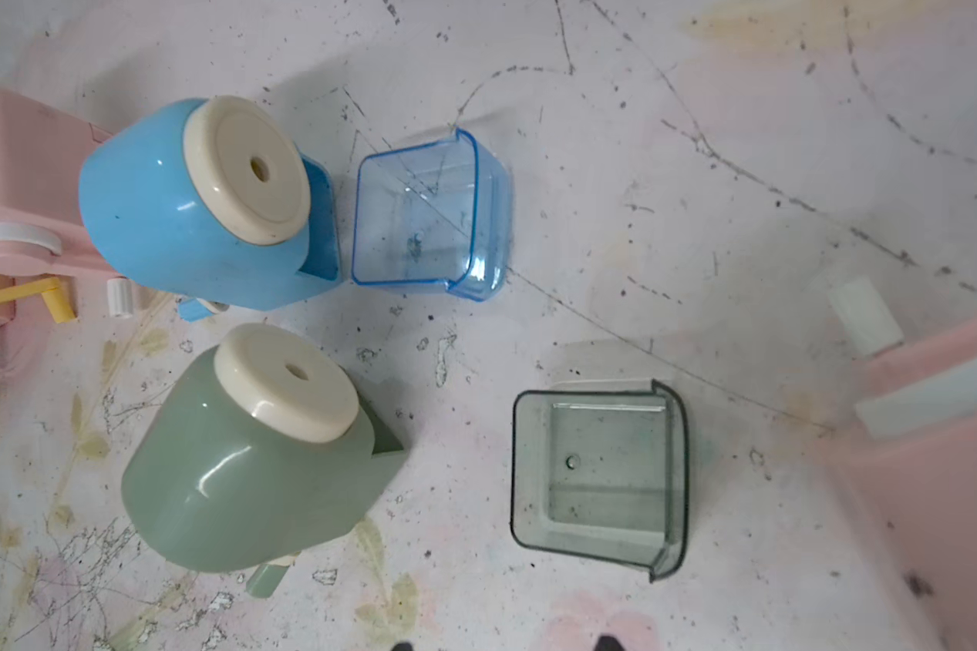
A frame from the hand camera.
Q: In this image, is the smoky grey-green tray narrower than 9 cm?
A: Yes
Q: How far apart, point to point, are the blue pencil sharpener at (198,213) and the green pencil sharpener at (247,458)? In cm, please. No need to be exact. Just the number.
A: 8
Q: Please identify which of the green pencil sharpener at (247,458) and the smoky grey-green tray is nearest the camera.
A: green pencil sharpener
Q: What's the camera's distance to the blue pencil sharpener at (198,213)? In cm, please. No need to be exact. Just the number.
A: 18
